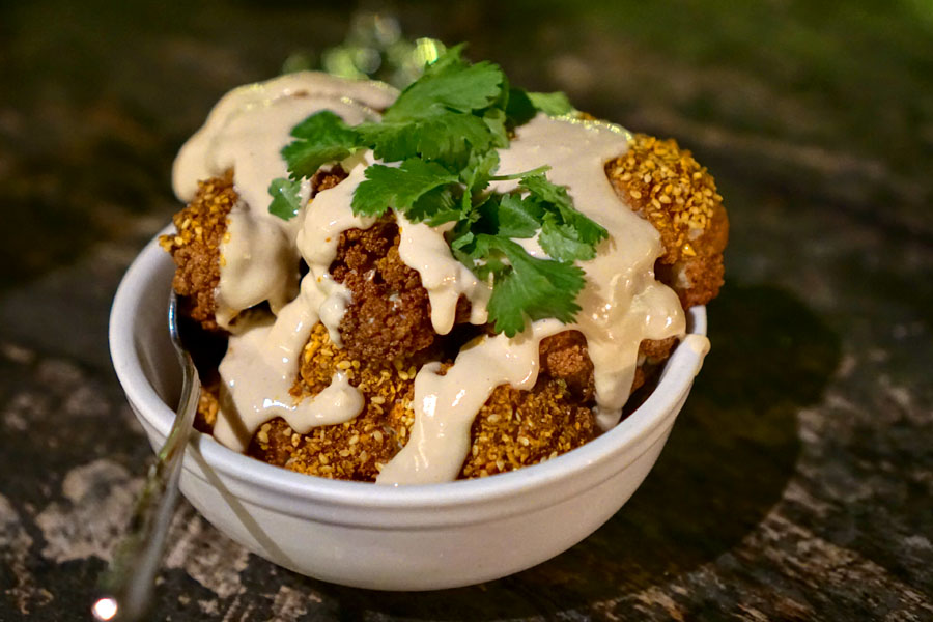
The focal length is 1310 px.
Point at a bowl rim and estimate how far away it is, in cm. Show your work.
Position in the image: (366, 490)
Opposite edges: (125, 391), (635, 457)
Size in pixels = √((635 − 125)² + (457 − 391)²) = 514 px
Physical size ≈ 12.6 cm
Depth = focal length × physical size ÷ size in pixels = 1310 × 12.6 ÷ 514 = 32.1 cm
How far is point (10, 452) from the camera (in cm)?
41.7
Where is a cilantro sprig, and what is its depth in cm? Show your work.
Position in the image: (459, 182)
Opposite edges: (322, 111), (584, 279)
Size in pixels = √((584 − 322)² + (279 − 111)²) = 311 px
Physical size ≈ 8.1 cm
Depth = focal length × physical size ÷ size in pixels = 1310 × 8.1 ÷ 311 = 34.1 cm
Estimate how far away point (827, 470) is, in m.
0.413
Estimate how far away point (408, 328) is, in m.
0.328
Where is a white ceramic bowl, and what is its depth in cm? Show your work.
Position in the image: (388, 513)
Opposite edges: (143, 426), (608, 517)
Size in pixels = √((608 − 143)² + (517 − 426)²) = 474 px
Physical size ≈ 11.7 cm
Depth = focal length × physical size ÷ size in pixels = 1310 × 11.7 ÷ 474 = 32.3 cm
